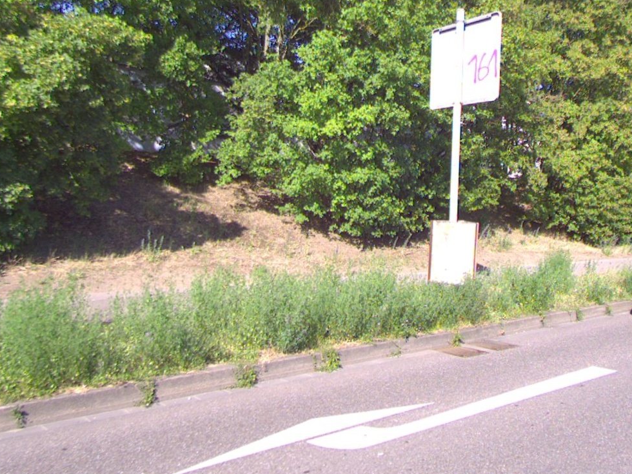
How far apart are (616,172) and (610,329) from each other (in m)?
14.5

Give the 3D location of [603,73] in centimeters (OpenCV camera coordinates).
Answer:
(948, -513, 2068)

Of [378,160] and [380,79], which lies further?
[378,160]

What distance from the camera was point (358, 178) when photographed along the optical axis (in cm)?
1392

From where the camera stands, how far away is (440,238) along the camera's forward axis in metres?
9.37

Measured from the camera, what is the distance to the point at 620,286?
466 inches

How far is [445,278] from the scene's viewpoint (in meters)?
8.50

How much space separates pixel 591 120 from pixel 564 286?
10.4 metres

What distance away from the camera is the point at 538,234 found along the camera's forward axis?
63.9ft

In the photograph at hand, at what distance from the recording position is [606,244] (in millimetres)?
20929

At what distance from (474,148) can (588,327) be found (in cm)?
753

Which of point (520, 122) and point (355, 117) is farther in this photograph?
point (520, 122)

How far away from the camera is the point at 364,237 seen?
48.8ft

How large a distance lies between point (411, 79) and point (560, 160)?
28.1 ft

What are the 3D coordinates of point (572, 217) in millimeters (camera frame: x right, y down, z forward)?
(8033, -609, 19828)

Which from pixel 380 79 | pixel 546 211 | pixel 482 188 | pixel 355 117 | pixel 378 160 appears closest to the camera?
pixel 380 79

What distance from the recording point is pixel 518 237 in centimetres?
1847

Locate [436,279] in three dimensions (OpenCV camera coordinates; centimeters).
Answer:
(158, 52, 823)

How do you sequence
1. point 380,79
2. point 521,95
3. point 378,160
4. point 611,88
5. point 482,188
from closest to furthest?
point 380,79 → point 378,160 → point 482,188 → point 521,95 → point 611,88

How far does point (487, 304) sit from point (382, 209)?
570cm

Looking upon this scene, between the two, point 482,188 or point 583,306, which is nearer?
point 583,306

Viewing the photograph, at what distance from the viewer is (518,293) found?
9.07 m

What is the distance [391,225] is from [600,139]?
772cm
